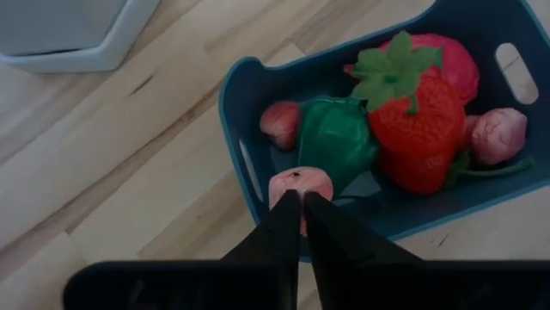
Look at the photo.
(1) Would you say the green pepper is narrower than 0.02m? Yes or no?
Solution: no
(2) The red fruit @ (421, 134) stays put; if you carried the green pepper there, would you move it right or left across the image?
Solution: right
